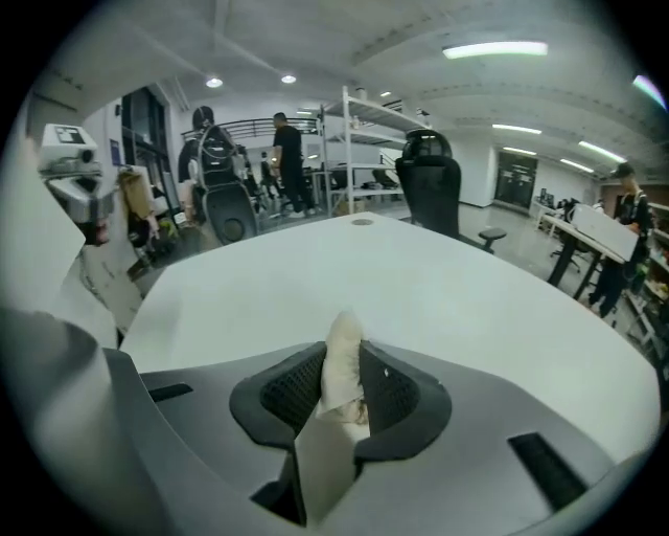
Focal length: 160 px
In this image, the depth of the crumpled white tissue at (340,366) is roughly 4in.
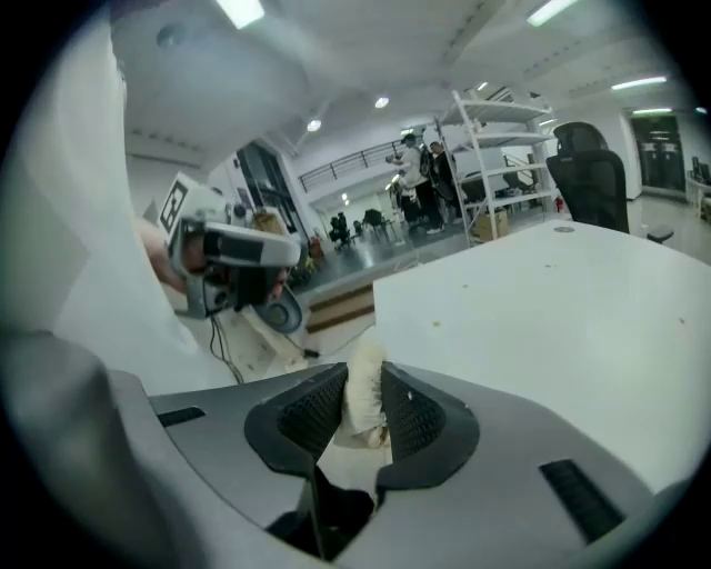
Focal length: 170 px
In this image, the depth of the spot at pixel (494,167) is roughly 129in.
